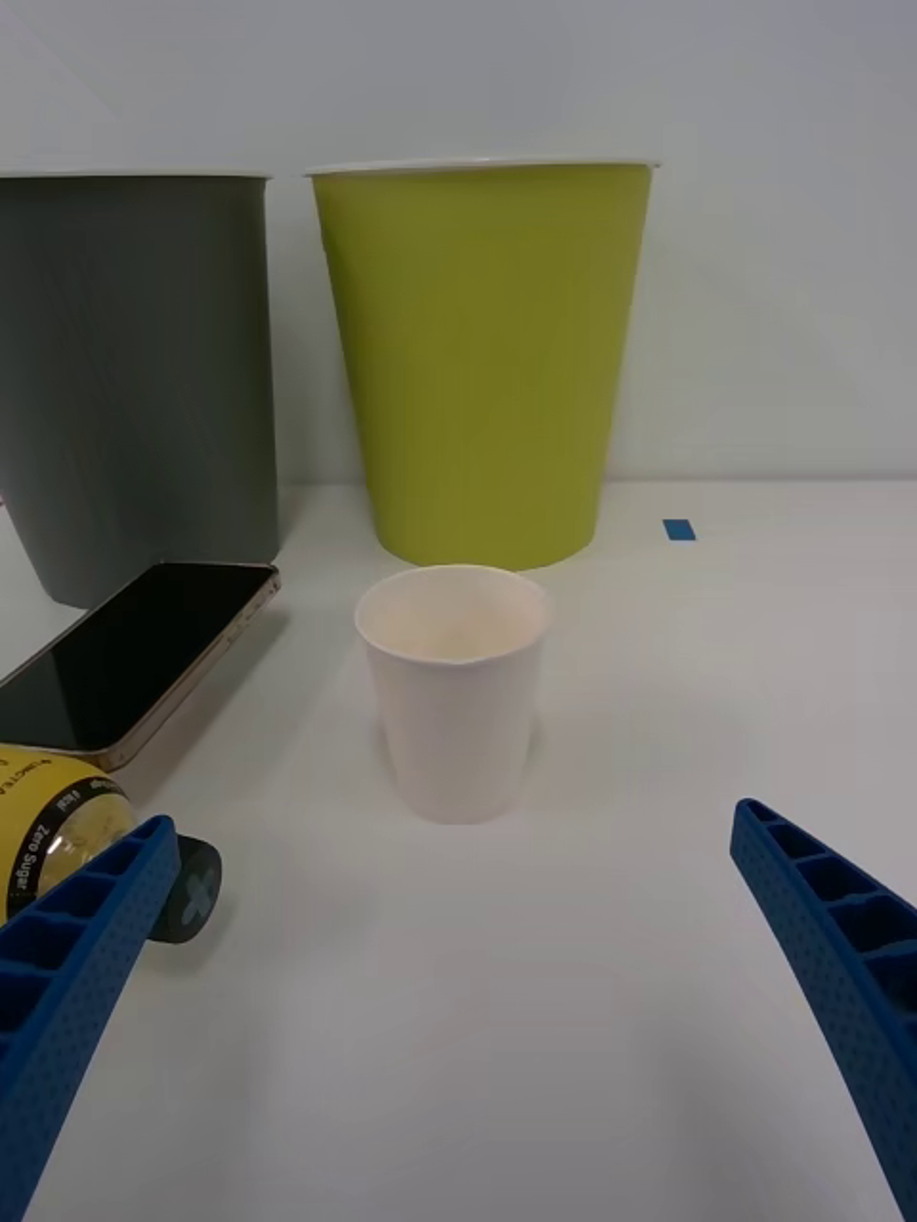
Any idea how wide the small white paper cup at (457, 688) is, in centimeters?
5.8

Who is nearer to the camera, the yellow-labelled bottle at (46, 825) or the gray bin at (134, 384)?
yellow-labelled bottle

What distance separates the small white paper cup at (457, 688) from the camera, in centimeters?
24.5

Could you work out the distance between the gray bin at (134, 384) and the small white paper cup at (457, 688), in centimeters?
25.5

